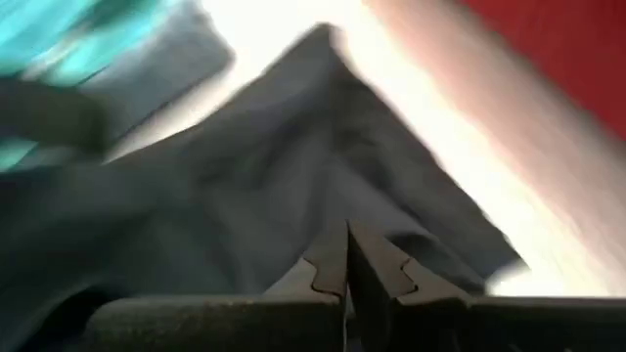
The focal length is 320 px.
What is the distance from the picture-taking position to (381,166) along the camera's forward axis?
0.260 meters

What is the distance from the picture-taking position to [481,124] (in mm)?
251

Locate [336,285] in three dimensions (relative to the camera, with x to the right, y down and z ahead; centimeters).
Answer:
(0.4, 2.1, 6.1)

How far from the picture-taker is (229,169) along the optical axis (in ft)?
0.871

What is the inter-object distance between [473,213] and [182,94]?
28.1 cm

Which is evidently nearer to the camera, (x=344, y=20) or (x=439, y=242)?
(x=439, y=242)

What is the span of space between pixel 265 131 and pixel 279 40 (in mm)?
109

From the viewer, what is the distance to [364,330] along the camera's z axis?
7.9 cm

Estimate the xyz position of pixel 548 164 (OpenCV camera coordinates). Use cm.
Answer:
(17.3, -0.9, 23.2)

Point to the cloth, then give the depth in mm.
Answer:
(333, 147), 273 mm

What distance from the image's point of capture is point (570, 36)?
24.2 cm

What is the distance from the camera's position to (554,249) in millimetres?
212

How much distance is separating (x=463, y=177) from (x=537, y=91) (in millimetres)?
98

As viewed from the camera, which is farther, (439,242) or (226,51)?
(226,51)

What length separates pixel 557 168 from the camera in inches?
9.04

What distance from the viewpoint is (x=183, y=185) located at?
0.846 ft

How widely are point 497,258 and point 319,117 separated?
17.6 centimetres
